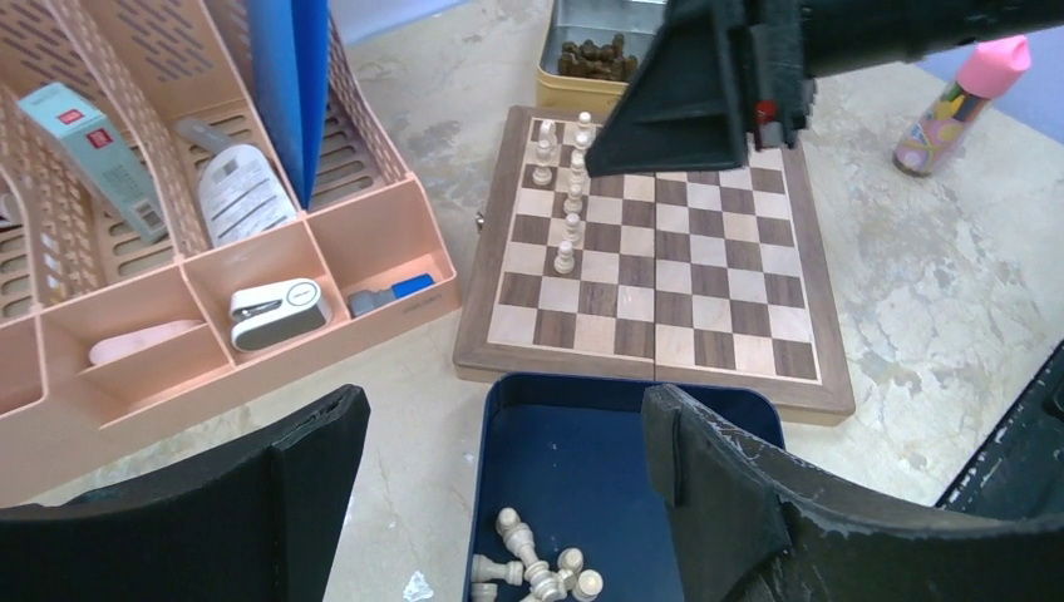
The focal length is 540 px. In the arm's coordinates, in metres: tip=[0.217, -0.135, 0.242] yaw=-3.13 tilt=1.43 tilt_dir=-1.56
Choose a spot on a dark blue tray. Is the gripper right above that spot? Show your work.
Dark blue tray: pixel (563, 460)
Where the gripper would land: (515, 544)
Offset right in the picture ≈ 0.031 m
Offset up in the picture ≈ 0.058 m
Picture right, in the arm's axes = (cos(yaw), sin(yaw)) = (cos(-3.13), sin(-3.13)) = (-1.000, -0.012)
Picture up, in the arm's axes = (-sin(yaw), cos(yaw)) = (0.012, -1.000)
Move = offset right · picture right + offset up · picture up = 0.031 · (-1.000, -0.012) + 0.058 · (0.012, -1.000) = (-0.030, -0.058) m
New position = tip + move = (0.217, -0.135) + (-0.030, -0.058) = (0.187, -0.193) m
Distance to move = √((-0.030)² + (-0.058)²) = 0.065 m
Lined up (within 0.02 m)? 0.065 ≥ 0.02, so no
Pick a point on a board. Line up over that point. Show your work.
Board: pixel (693, 301)
Where the gripper would land: (515, 544)
Offset right in the picture ≈ 0.132 m
Offset up in the picture ≈ 0.174 m
Picture right, in the arm's axes = (cos(yaw), sin(yaw)) = (cos(-3.13), sin(-3.13)) = (-1.000, -0.012)
Picture up, in the arm's axes = (-sin(yaw), cos(yaw)) = (0.012, -1.000)
Move = offset right · picture right + offset up · picture up = 0.132 · (-1.000, -0.012) + 0.174 · (0.012, -1.000) = (-0.130, -0.176) m
New position = tip + move = (0.217, -0.135) + (-0.130, -0.176) = (0.087, -0.311) m
Distance to move = √((-0.130)² + (-0.176)²) = 0.219 m
Lined up to begin with (within 0.02 m)? 0.219 ≥ 0.02, so no
